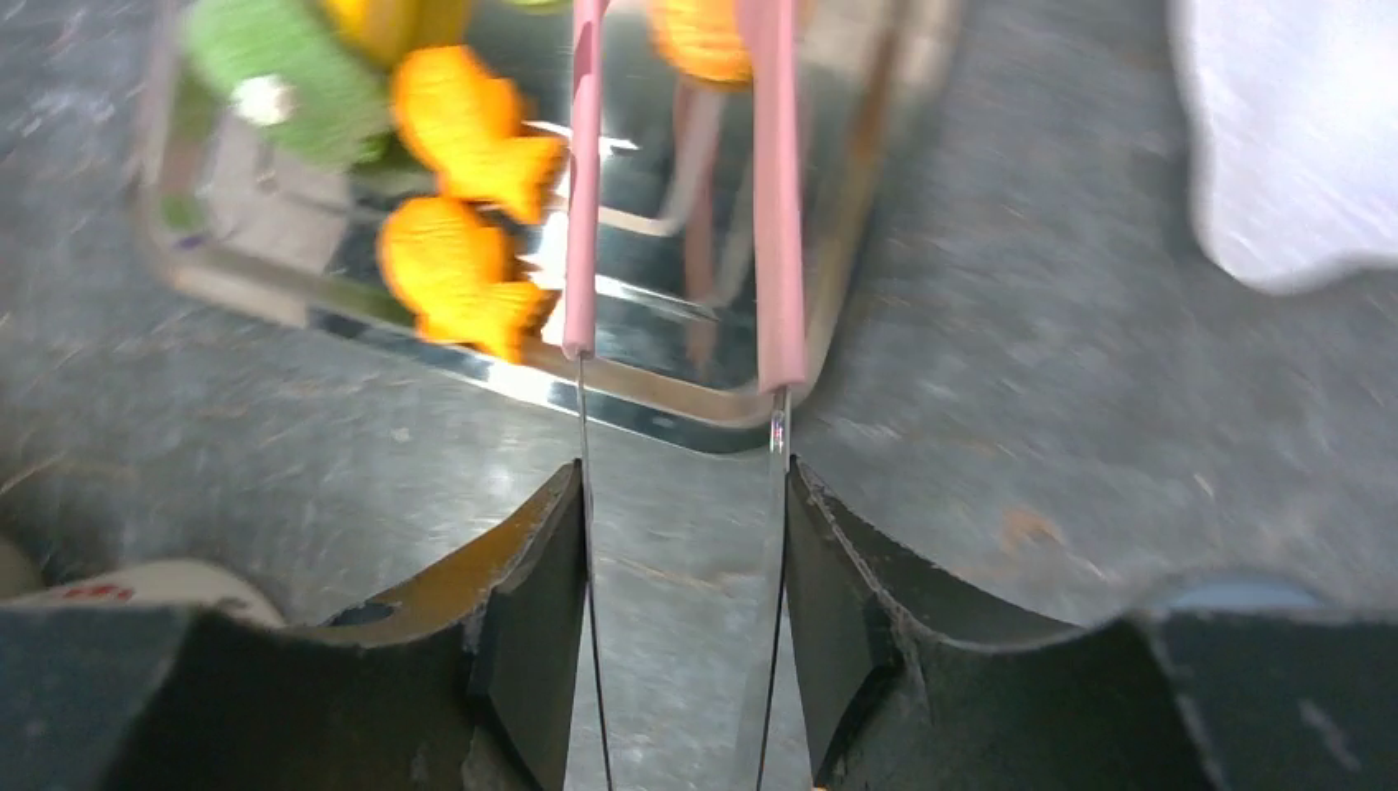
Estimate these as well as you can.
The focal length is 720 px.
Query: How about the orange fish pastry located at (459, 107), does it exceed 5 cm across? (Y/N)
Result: N
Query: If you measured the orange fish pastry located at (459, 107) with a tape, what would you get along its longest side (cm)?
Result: 6.3 cm
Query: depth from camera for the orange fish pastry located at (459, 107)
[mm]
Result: 224 mm
